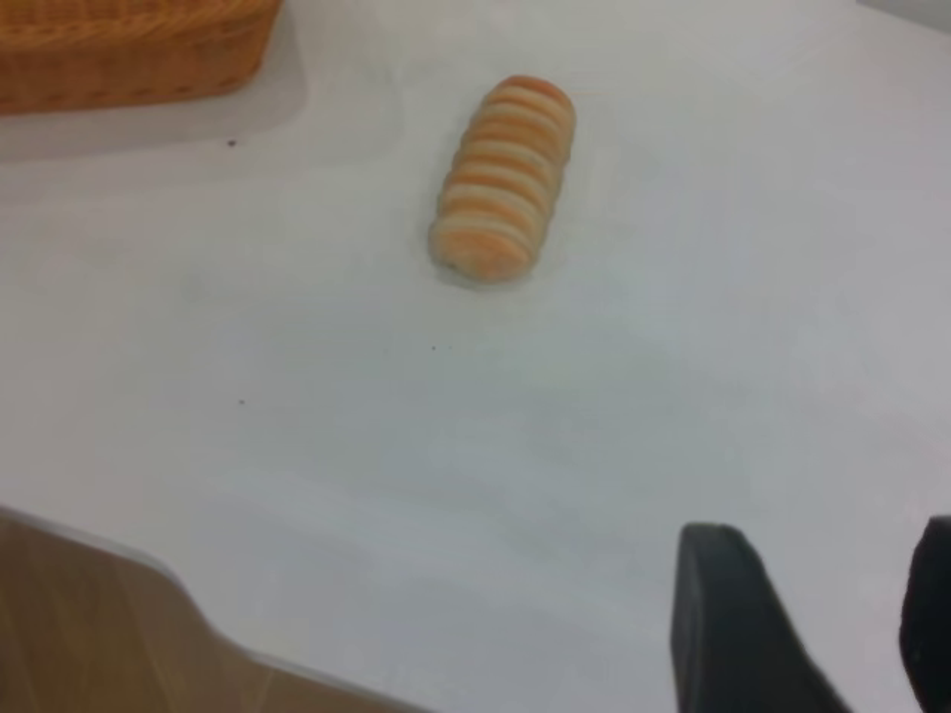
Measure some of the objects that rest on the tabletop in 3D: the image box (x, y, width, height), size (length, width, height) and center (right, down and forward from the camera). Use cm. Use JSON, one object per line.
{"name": "bread roll", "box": [431, 76, 146, 206], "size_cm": [13.7, 6.2, 4.0], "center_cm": [1.7, -10.3, 53.5]}

